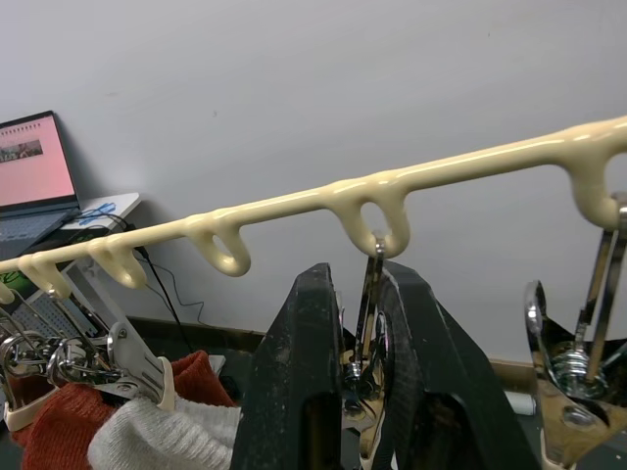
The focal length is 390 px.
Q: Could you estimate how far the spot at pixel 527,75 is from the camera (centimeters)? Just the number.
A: 56.8
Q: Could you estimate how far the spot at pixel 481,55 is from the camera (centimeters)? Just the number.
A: 57.3
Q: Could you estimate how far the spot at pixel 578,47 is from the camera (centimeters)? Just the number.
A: 52.9
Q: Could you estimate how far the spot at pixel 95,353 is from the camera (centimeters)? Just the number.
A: 13.5
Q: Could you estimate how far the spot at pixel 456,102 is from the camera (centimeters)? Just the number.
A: 62.1
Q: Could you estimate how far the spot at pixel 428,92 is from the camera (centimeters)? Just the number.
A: 62.7
